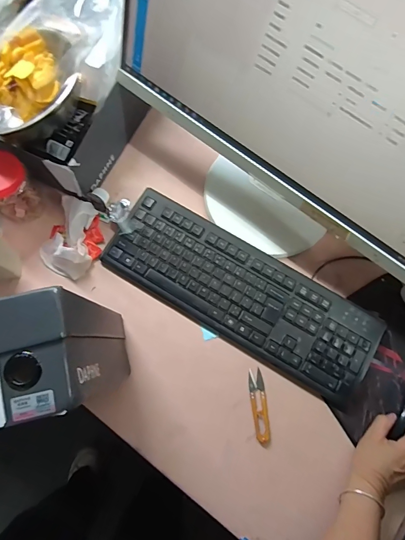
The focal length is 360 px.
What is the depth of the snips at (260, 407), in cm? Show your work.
Opposite edges: (257, 368), (266, 447)
Physical span: about 11.8 cm
Span in the image = sqrt((266 - 257)^2 + (447 - 368)^2) = 80 px
Depth = focal length * physical span / span in the image = 360 * 11.8 / 80 = 53.1 cm
